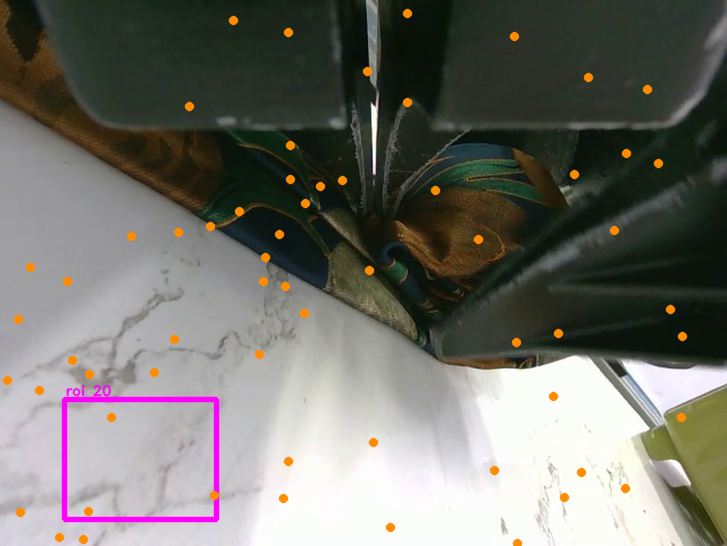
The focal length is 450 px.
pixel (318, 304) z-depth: 4 in.
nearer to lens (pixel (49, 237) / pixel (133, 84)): Pixel (133, 84).
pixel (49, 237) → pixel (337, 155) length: 2 in.
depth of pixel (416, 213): 5 in.
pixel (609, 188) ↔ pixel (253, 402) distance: 4 in.
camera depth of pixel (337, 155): 4 in.
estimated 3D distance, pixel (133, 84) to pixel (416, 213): 4 in.
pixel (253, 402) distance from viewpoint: 3 in.
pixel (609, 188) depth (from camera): 4 in.
